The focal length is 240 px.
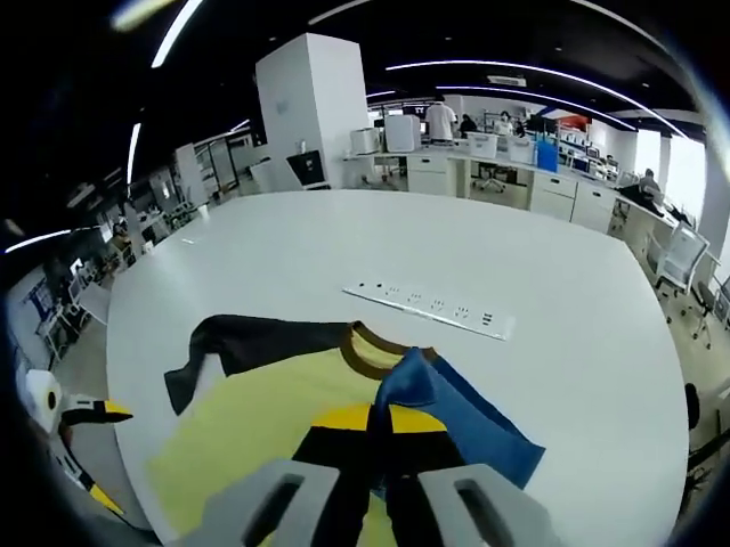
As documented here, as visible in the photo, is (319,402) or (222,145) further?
(222,145)

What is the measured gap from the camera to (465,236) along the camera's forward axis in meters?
0.565

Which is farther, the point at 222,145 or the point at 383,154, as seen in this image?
the point at 222,145

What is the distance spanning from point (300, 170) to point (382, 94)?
4542 millimetres

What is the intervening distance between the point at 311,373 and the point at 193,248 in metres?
0.907

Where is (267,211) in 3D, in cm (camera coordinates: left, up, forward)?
(50.1, 37.3, 97.9)

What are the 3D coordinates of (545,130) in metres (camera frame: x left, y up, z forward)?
(-3.498, 3.352, 3.164)

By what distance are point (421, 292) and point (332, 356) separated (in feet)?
0.624

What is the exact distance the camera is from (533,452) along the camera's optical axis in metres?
0.171

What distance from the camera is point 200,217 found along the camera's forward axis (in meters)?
1.334

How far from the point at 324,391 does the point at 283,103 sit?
2963 millimetres

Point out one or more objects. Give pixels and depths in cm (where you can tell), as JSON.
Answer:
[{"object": "collar", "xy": [371, 353], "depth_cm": 32.4}, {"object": "blue sleeve", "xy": [468, 410]}, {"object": "power strip", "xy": [428, 308], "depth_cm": 38.4}]

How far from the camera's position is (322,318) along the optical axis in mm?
394

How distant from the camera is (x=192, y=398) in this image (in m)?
0.274

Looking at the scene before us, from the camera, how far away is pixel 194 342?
0.324m

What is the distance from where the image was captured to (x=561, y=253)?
472 mm

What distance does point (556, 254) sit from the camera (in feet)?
1.535

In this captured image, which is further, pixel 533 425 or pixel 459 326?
pixel 459 326
